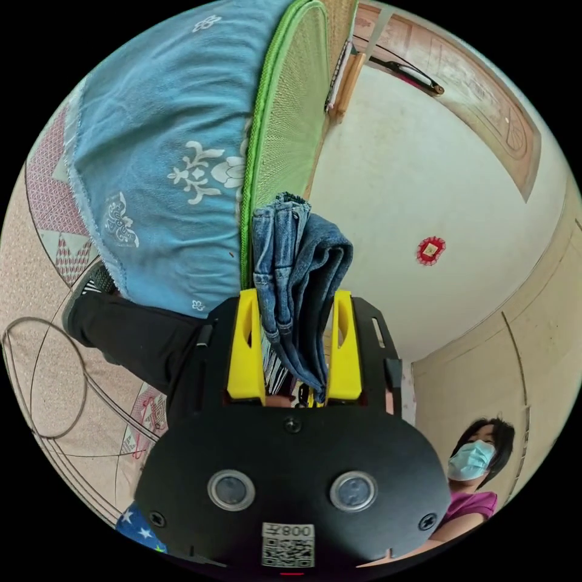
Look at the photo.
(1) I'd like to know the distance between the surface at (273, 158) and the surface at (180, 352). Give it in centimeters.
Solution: 53.0 centimeters
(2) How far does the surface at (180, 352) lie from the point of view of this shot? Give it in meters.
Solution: 0.403 meters
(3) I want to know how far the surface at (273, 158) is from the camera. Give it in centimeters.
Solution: 28.1 centimeters
